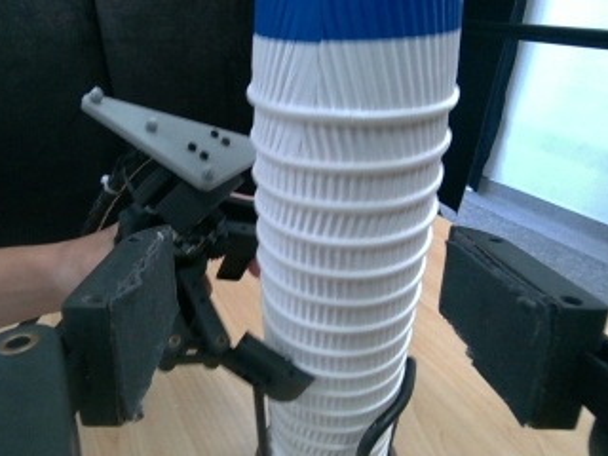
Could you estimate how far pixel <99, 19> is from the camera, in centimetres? 101.4
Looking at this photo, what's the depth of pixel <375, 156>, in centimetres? 14.0
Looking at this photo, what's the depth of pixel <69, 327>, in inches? 2.5
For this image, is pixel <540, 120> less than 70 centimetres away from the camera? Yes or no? No.
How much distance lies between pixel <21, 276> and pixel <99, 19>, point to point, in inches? 39.2
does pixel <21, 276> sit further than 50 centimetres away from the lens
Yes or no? No.
